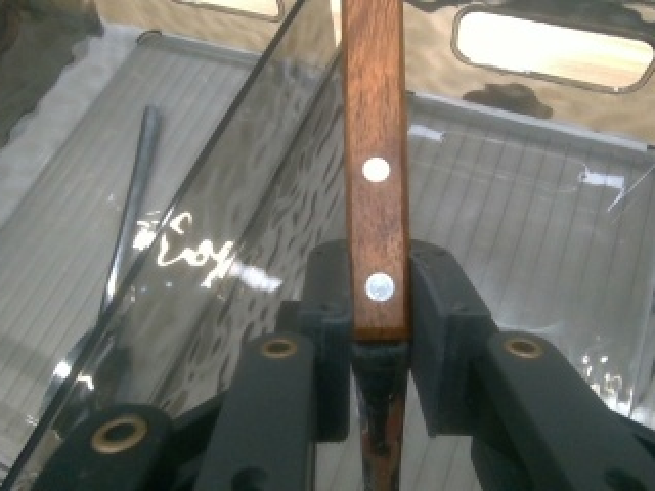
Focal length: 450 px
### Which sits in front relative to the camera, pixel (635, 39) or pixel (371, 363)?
pixel (371, 363)

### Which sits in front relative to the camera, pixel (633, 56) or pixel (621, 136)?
pixel (633, 56)

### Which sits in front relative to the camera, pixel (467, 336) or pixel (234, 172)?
pixel (467, 336)

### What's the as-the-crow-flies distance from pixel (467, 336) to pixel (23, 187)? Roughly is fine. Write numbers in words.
eleven inches

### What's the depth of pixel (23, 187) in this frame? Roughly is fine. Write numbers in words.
ten inches

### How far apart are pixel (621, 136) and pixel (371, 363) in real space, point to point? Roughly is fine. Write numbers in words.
eight inches

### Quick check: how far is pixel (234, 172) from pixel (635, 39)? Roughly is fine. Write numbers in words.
seven inches

